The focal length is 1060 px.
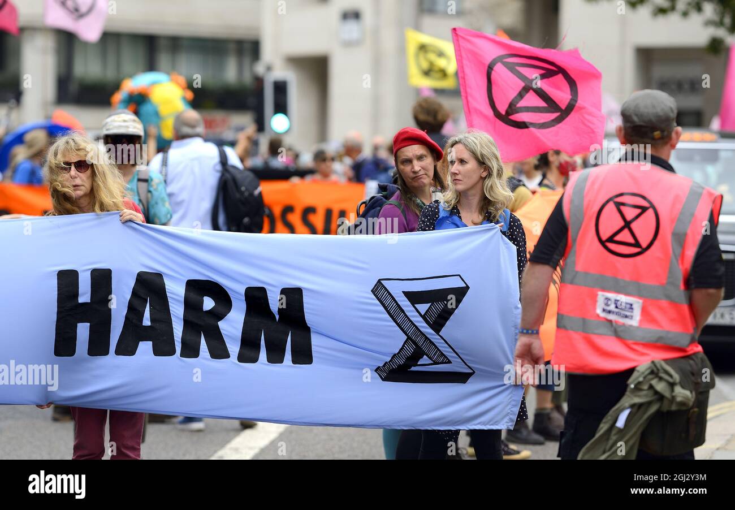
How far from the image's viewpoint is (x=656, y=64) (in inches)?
1572

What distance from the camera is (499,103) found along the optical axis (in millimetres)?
6434

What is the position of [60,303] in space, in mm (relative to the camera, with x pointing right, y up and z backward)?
(-1546, -244, -5352)

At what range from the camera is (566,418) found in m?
4.25

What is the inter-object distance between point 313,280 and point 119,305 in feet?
3.23

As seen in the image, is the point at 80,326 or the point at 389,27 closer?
the point at 80,326

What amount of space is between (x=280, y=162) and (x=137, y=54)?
39782mm

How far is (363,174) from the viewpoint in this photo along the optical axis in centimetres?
1634

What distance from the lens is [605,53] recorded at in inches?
1291

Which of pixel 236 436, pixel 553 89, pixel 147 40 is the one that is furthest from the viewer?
pixel 147 40

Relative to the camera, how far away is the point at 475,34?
650 centimetres

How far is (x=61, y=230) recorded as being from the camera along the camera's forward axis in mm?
5391

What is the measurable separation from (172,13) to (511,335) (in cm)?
5174

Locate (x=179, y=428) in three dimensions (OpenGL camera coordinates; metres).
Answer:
(-1.43, -1.32, -8.09)

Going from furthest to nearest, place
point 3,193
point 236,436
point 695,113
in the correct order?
point 695,113, point 3,193, point 236,436

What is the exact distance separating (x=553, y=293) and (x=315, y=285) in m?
2.22

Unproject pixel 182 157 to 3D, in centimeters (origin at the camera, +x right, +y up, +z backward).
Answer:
(-139, 73, -797)

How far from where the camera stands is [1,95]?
49.6 meters

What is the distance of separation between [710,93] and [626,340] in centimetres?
3388

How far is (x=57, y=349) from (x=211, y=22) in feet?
169

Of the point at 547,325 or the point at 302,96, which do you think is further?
the point at 302,96

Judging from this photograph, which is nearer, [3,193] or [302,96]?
[3,193]

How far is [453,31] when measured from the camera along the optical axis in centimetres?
650
